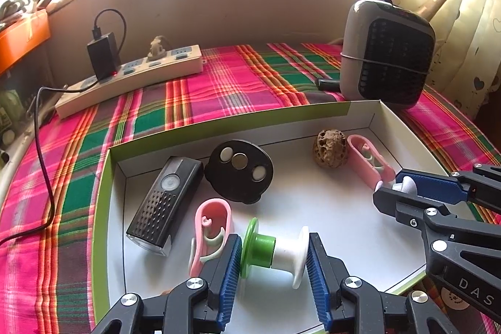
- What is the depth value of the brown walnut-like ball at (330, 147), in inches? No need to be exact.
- Around 6 inches.
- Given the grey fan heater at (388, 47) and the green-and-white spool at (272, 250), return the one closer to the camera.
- It's the green-and-white spool.
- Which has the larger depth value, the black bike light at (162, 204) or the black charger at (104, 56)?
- The more distant is the black charger.
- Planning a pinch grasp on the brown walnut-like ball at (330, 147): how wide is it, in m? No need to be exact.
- About 0.03 meters across.
